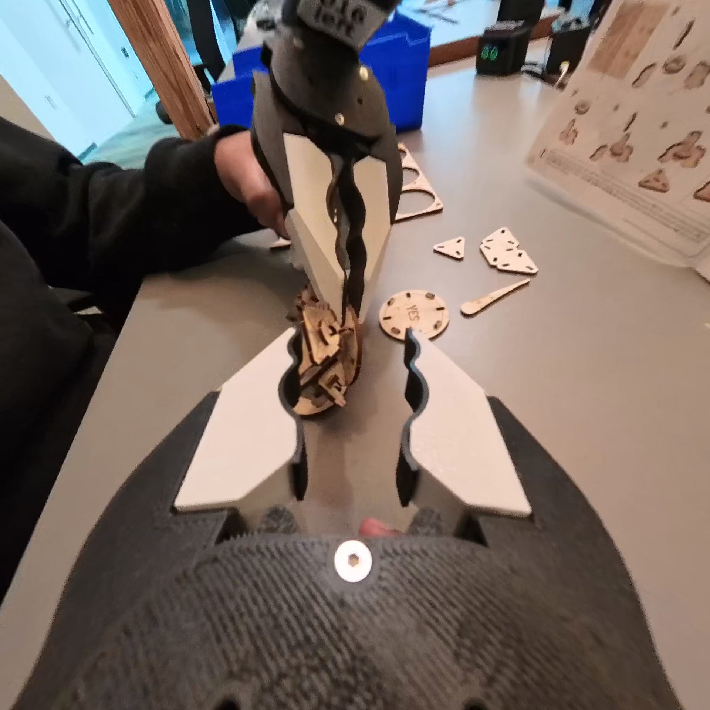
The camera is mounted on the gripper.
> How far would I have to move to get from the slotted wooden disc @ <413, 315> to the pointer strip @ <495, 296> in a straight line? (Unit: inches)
Roughly 2.5 in
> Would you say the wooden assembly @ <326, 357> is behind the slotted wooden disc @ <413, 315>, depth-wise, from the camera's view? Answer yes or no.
No
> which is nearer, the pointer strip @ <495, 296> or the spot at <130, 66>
The pointer strip @ <495, 296>
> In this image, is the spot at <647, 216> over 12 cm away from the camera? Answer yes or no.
Yes
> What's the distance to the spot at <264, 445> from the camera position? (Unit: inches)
Roughly 2.9 in
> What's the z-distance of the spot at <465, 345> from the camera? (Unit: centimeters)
Roughly 20.8 cm
